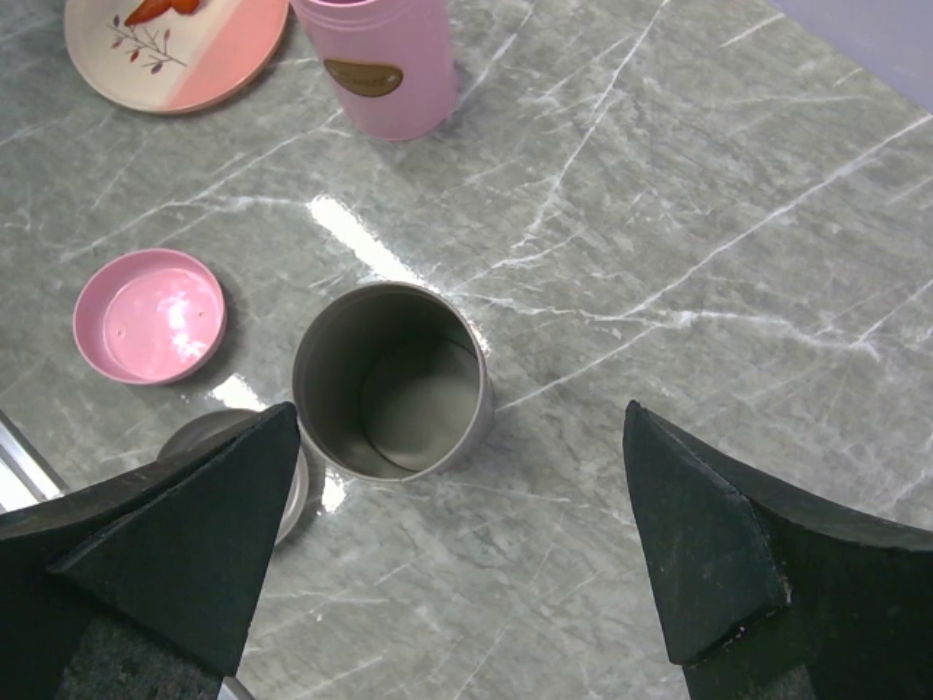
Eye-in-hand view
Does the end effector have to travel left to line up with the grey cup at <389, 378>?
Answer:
Yes
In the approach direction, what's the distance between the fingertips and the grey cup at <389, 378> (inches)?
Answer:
7.5 in
